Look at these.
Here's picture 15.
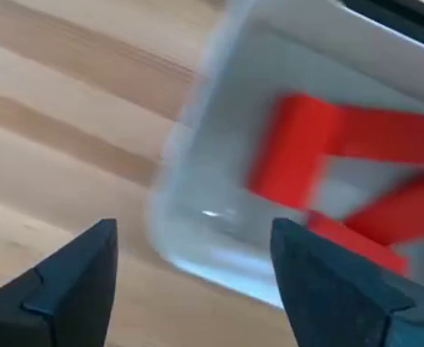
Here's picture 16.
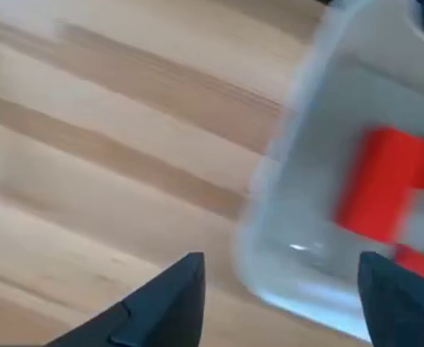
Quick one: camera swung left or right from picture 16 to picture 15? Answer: right
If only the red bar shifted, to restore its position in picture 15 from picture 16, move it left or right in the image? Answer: left
